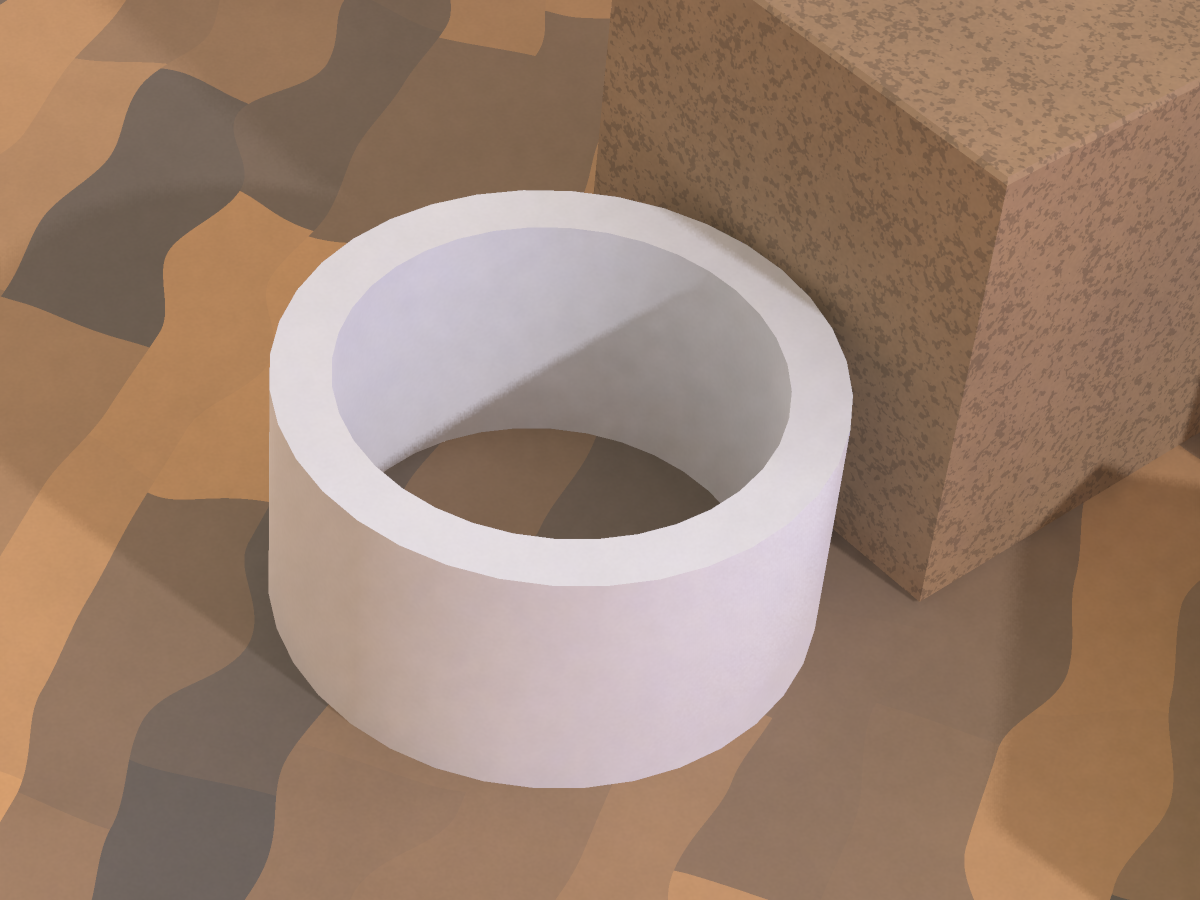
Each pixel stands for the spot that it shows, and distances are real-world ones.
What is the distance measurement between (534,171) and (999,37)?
142 mm

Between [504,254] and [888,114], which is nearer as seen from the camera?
[888,114]

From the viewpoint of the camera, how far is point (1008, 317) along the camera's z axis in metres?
0.516

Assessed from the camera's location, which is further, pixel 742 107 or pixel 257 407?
pixel 257 407

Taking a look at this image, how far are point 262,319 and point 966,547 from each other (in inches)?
5.56

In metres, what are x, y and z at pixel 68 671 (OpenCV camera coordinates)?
(-0.089, 0.037, 0.530)

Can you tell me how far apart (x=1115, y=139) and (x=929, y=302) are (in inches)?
1.58

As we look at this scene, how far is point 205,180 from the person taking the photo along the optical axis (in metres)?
0.626

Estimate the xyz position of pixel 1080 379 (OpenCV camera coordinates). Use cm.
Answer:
(8.3, -1.2, 54.7)

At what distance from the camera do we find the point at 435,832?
0.511 meters

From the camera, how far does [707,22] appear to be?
0.533 metres

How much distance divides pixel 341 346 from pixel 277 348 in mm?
13

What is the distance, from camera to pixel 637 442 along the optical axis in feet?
1.897

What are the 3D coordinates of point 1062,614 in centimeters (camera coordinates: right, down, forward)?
(8.1, 2.9, 55.7)

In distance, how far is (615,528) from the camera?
0.564 m

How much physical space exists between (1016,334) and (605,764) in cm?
9.8

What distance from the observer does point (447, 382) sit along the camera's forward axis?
1.859 feet

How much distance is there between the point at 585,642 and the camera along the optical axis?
1.625 feet

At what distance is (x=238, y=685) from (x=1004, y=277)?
0.473 feet

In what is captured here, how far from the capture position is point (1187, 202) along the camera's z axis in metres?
0.535
